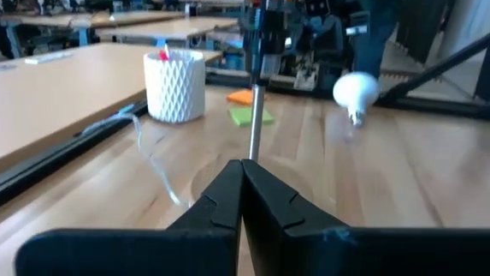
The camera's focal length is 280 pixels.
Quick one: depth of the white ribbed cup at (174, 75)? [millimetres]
That's 506 millimetres.
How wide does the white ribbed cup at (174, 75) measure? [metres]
It measures about 0.113 metres.
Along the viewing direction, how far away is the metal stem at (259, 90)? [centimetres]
The depth is 26.2 centimetres.
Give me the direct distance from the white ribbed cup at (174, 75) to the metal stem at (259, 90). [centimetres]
It comes to 27.8 centimetres.
